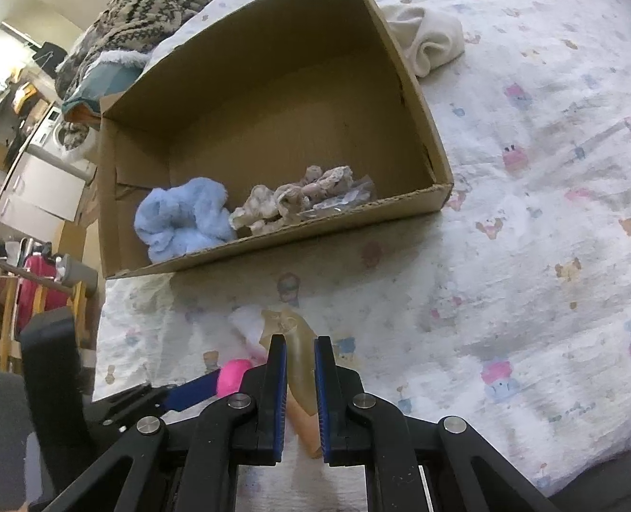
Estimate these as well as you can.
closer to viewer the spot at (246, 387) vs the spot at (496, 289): The spot at (246, 387).
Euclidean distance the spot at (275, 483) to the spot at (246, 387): 13cm.
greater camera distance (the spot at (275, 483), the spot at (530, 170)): The spot at (530, 170).
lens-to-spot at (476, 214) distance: 19cm.
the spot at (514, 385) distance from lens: 13cm.
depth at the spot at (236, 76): 25cm.
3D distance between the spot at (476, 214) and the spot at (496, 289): 6cm.
